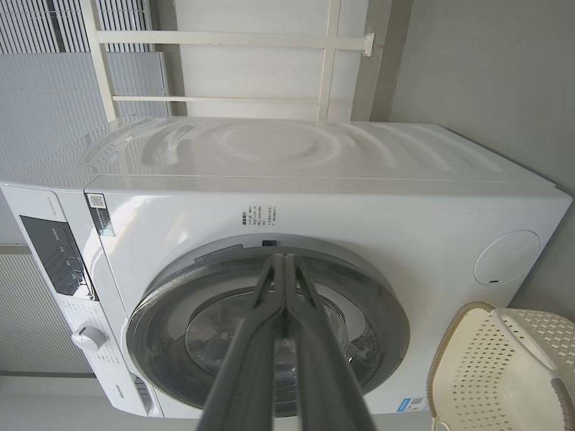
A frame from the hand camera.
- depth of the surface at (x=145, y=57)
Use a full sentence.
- The distance from the camera to the surface at (x=145, y=57) comes out to 36.4 inches.
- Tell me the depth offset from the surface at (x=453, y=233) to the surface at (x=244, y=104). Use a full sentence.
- The depth of the surface at (x=244, y=104) exceeds that of the surface at (x=453, y=233) by 25.6 inches.
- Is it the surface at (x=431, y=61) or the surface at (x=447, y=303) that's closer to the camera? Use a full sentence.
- Measured from the camera, the closer of the surface at (x=431, y=61) and the surface at (x=447, y=303) is the surface at (x=447, y=303).
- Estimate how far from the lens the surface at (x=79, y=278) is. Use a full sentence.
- Seen from the camera, the surface at (x=79, y=278) lies at a depth of 16.7 inches.
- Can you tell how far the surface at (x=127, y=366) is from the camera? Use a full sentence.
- The surface at (x=127, y=366) is at a depth of 21.0 inches.
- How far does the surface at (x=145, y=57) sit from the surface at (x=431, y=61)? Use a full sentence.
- The vector from the surface at (x=431, y=61) to the surface at (x=145, y=57) has a length of 34.0 inches.
